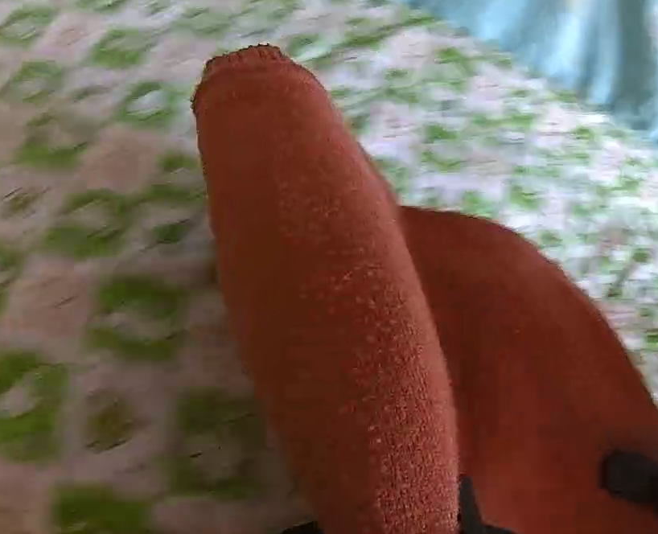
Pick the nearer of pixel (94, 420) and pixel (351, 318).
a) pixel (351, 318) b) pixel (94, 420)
a
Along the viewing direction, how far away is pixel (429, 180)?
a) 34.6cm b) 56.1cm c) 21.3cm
a
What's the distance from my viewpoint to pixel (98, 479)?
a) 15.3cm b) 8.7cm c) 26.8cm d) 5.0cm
a
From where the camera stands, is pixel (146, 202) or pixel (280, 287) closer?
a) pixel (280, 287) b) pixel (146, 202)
a
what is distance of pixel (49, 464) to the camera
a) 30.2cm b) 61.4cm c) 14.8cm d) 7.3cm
c
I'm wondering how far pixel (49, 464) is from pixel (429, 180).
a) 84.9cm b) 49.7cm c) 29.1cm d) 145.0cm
c
